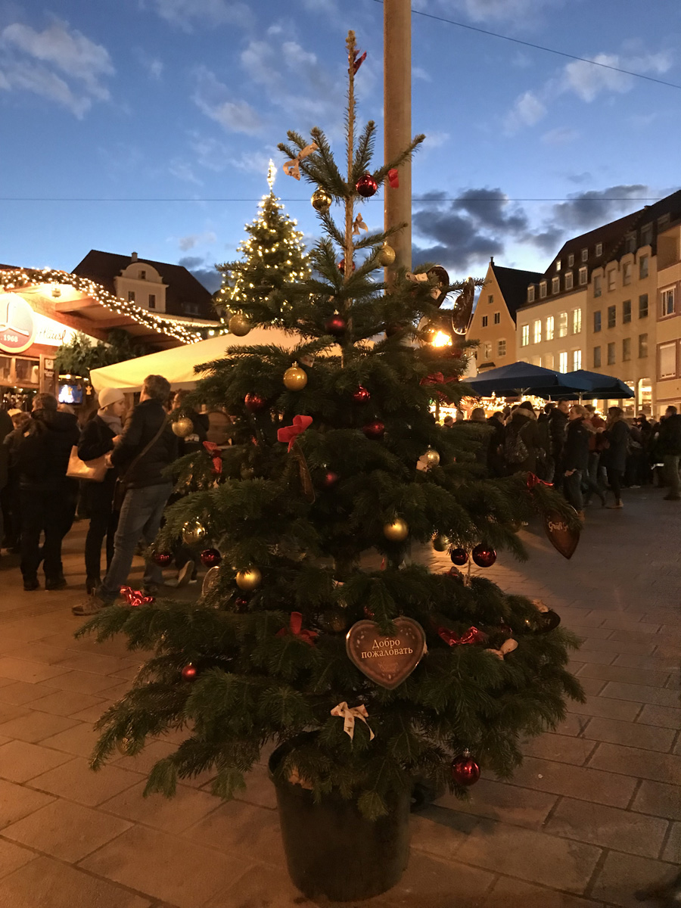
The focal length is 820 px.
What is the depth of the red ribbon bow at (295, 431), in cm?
281.4
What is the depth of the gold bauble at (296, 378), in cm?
286.5
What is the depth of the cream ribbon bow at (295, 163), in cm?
327.0
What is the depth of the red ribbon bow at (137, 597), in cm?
301.4
